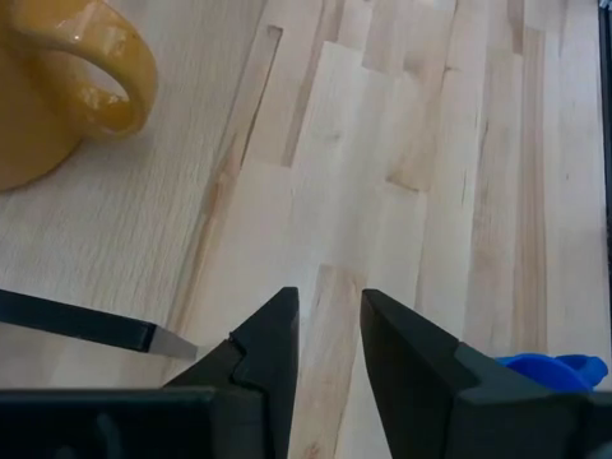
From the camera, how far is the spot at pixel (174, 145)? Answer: 206 mm.
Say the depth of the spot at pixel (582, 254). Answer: 405 mm.
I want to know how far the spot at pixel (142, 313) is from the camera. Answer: 175 mm.
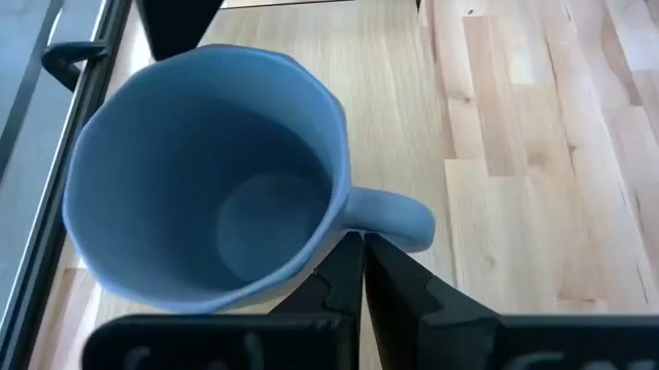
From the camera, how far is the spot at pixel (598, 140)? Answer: 353 mm.
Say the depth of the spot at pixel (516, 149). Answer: 356 mm.
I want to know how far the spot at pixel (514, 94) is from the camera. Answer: 379 mm.
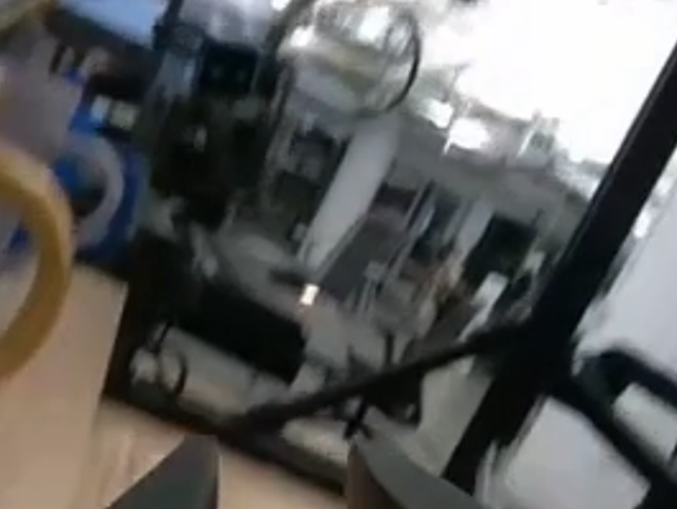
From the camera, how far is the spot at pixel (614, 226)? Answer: 755 mm.
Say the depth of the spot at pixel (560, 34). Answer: 4027 mm.
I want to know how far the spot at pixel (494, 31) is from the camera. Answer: 4055 mm.
